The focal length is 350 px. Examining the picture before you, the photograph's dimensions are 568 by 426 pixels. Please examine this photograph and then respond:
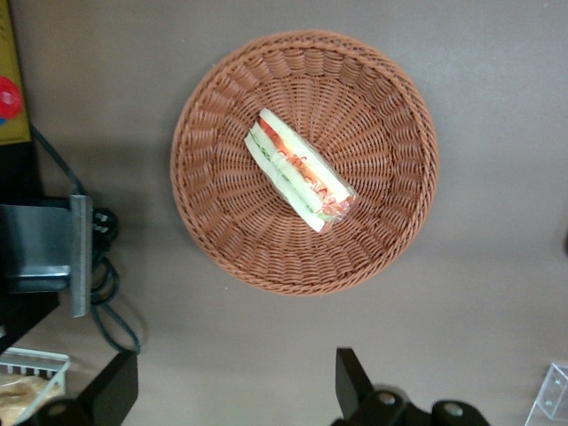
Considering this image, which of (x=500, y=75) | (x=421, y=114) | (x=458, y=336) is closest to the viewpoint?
(x=421, y=114)

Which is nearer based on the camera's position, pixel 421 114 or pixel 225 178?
pixel 421 114

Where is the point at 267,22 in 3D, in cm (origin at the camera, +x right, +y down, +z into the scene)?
(-2.1, -21.8, 38.3)

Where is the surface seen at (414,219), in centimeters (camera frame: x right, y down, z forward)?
(14.5, 0.2, 39.1)

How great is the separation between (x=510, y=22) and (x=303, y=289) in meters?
0.38

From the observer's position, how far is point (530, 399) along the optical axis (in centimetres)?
54.4

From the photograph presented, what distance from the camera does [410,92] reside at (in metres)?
0.35

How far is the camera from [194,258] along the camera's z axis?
47.6cm

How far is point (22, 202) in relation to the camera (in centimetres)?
39.3

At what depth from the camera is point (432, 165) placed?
373mm

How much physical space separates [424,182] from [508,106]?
14.8 cm

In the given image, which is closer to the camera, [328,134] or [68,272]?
[328,134]

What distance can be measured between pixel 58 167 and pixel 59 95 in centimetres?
8.9

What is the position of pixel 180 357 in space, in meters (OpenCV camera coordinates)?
(-0.163, 0.216, 0.529)

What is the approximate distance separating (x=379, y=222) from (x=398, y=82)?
0.17m

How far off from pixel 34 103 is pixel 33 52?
57mm

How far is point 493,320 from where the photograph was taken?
49.9 centimetres

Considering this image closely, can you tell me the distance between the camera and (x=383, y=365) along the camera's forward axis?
0.53 m

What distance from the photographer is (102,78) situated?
0.40m

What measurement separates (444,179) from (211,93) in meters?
0.30

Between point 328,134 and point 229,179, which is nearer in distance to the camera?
point 328,134

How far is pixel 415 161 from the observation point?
38.5 centimetres

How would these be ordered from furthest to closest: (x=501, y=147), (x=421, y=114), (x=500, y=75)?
(x=501, y=147) > (x=500, y=75) > (x=421, y=114)
